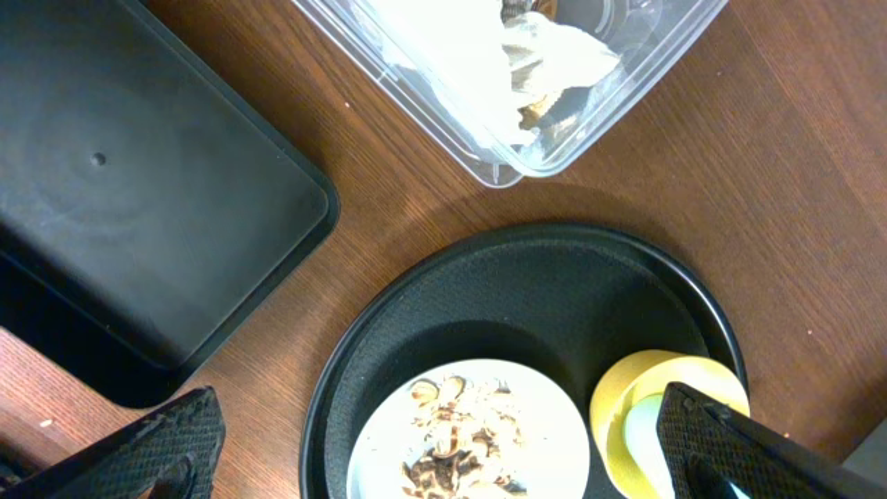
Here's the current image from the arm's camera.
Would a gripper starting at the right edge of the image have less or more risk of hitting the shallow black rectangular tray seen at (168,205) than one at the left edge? Less.
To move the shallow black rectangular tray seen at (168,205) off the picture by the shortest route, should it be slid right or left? Left.
